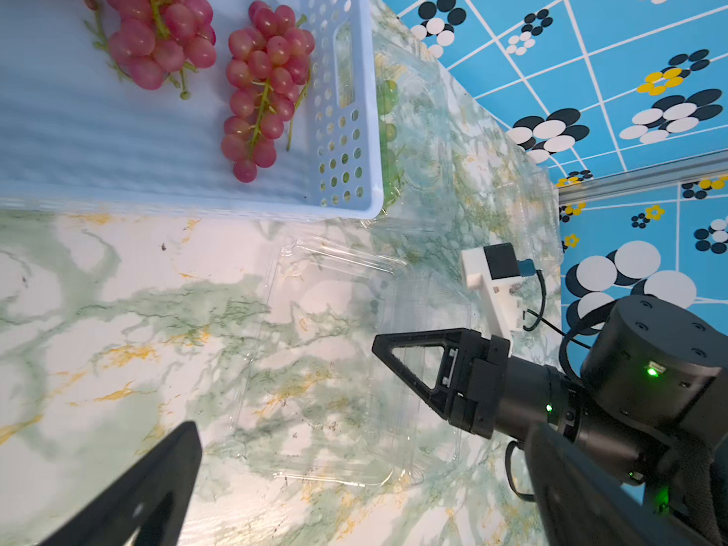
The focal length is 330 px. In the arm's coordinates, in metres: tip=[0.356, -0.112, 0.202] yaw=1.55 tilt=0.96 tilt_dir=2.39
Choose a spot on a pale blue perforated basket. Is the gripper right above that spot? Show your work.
Pale blue perforated basket: pixel (5, 120)
Going straight down, the gripper lands at: (168, 369)
Offset right in the image ≈ -0.096 m
Offset up in the image ≈ 0.133 m
Image right, in the arm's axes = (cos(yaw), sin(yaw)) = (cos(1.55), sin(1.55)) = (0.021, 1.000)
Image up, in the arm's axes = (-sin(yaw), cos(yaw)) = (-1.000, 0.021)
Move = offset right × image right + offset up × image up = -0.096 × (0.021, 1.000) + 0.133 × (-1.000, 0.021) = (-0.135, -0.093) m
Goal = tip + move = (0.356, -0.112) + (-0.135, -0.093) = (0.221, -0.205) m
Distance to move = √((-0.135)² + (-0.093)²) = 0.164 m
Lined up (within 0.02 m)? 0.164 ≥ 0.02, so no
